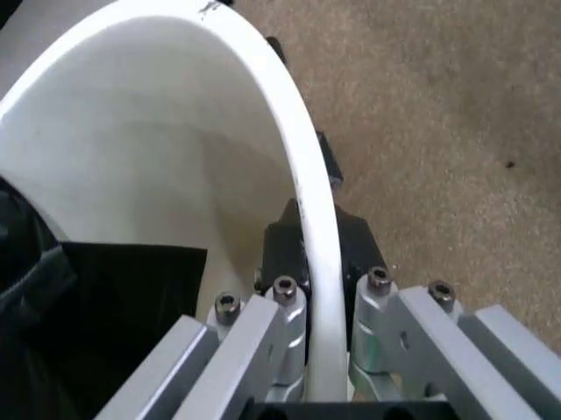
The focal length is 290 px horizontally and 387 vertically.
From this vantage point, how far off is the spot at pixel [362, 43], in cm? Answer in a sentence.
The camera sees the spot at pixel [362, 43] at a depth of 39.0 cm.

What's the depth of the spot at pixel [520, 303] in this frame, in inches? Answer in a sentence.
The range from the camera to the spot at pixel [520, 303] is 10.6 in.

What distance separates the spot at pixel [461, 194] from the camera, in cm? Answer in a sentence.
Measured from the camera, the spot at pixel [461, 194] is 30.9 cm away.

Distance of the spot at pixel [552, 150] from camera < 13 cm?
Nope.

